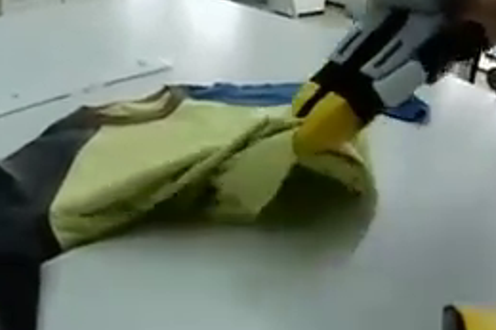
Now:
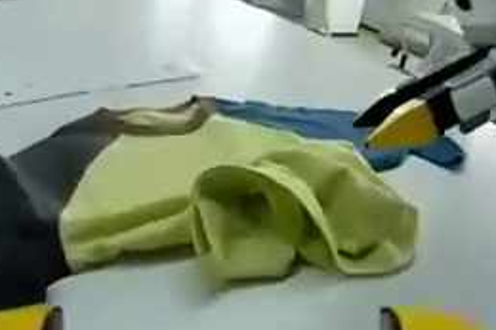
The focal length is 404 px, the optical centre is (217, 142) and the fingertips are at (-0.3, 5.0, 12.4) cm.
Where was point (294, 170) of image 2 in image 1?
[265, 140]
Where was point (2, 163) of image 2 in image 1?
out of view
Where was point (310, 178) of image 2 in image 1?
[281, 146]
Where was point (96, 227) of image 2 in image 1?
[85, 209]
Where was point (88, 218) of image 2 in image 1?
[77, 202]
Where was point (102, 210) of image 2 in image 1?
[90, 194]
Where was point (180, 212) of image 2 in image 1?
[163, 188]
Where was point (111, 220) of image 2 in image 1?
[99, 201]
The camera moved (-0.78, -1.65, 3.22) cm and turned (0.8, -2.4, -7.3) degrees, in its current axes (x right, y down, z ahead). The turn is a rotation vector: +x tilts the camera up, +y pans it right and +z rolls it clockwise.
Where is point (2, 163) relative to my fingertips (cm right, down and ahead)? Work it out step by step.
Match in image 1: out of view, so can't triangulate
Depth ≈ 31.0 cm
Right of the camera ≈ -18.3 cm
Down from the camera ≈ 1.8 cm
From the fingertips = (right, down, depth) − fingertips = (-18.3, 1.8, 31.0) − (-0.3, 5.0, 12.4) = (-18.0, -3.2, 18.6) cm
Is that point where the fingertips would close? no
